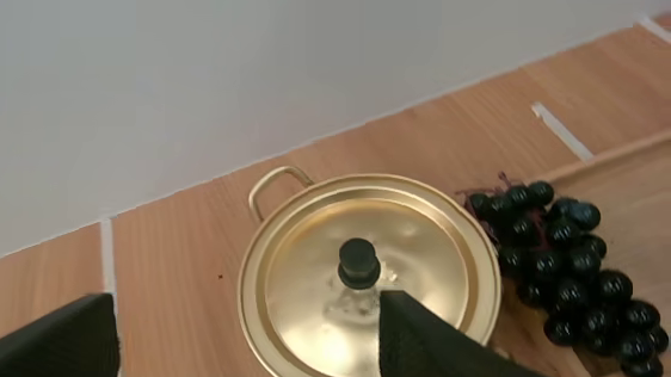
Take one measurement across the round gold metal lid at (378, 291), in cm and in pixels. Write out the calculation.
Actual size ≈ 16.8 cm
Edges: (240, 280), (500, 302)
Size in the image = √((500 - 240)² + (302 - 280)²) = 261 px
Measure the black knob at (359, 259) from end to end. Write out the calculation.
Actual size ≈ 3.3 cm
Edges: (359, 238), (359, 289)
Size in the image = 289 - 238 = 51 px
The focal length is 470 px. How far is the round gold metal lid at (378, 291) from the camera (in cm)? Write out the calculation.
Distance from the camera = focal length × actual size / size in the image = 470 × 16.8 / 261 = 30.3 cm
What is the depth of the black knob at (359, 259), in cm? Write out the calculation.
Distance from the camera = focal length × actual size / size in the image = 470 × 3.3 / 51 = 30.4 cm
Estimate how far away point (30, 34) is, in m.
0.328
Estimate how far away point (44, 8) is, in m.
0.318
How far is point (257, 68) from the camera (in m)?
0.405
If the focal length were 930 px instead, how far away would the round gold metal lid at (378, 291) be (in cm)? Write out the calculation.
Distance from the camera = focal length × actual size / size in the image = 930 × 16.8 / 261 = 59.9 cm
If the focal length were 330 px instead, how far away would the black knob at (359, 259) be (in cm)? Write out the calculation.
Distance from the camera = focal length × actual size / size in the image = 330 × 3.3 / 51 = 21.4 cm
